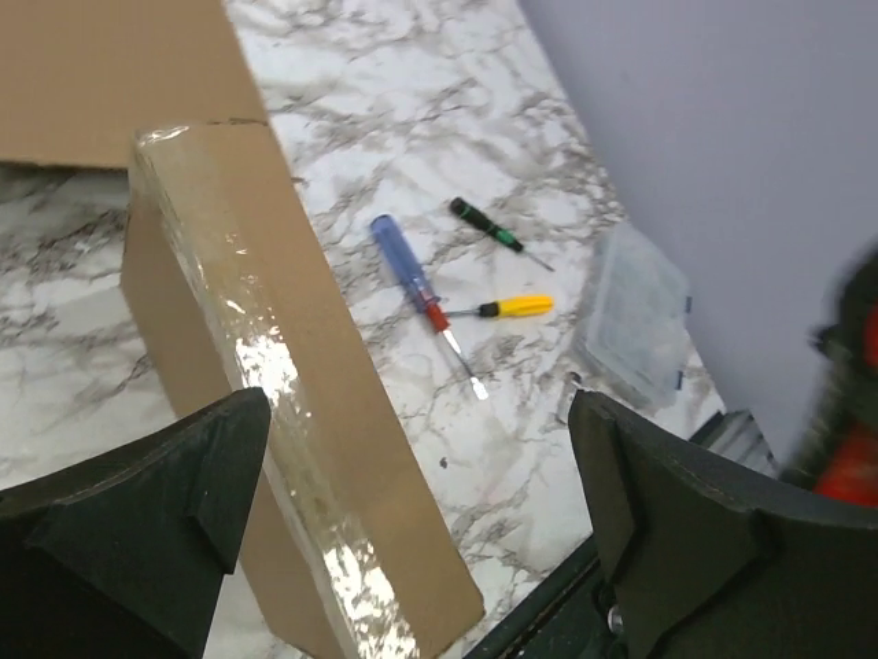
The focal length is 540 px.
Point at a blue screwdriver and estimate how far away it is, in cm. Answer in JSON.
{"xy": [386, 229], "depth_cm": 49.9}
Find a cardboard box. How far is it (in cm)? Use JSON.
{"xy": [354, 569], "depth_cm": 22.0}
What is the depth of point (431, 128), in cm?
59.6
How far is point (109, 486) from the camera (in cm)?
8.1
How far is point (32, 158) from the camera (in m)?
0.323
